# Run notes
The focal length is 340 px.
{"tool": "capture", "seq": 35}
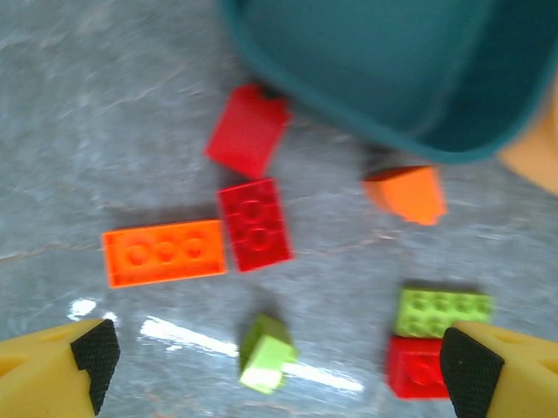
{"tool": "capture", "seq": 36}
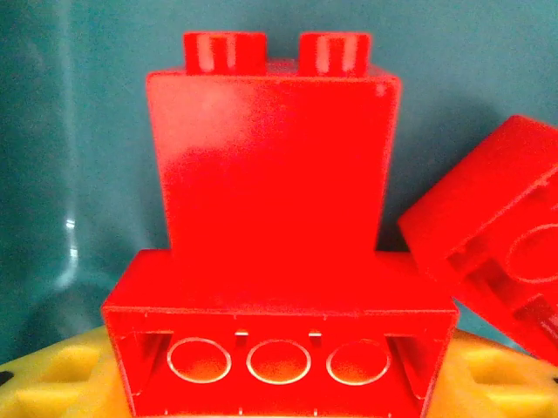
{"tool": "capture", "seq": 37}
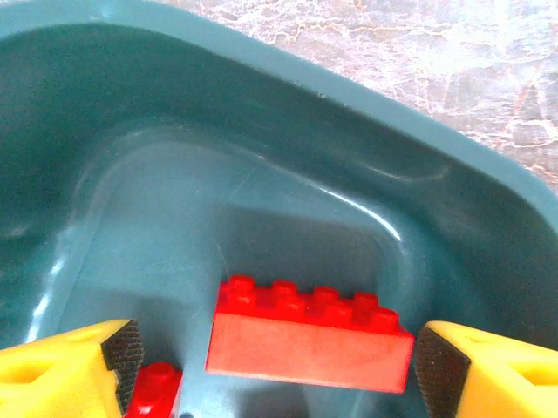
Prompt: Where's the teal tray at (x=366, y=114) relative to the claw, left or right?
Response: right

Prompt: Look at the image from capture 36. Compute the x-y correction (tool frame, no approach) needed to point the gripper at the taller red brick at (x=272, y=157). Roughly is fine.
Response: left 0 centimeters, up 6 centimeters

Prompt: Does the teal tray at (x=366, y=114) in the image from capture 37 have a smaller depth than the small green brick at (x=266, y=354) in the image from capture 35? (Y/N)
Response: Y

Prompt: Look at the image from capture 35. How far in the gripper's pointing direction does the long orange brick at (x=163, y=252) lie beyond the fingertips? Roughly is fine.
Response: approximately 9 centimeters

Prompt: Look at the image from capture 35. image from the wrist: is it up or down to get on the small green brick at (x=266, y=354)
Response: down

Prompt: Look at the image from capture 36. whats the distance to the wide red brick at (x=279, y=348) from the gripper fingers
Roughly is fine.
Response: approximately 3 centimeters

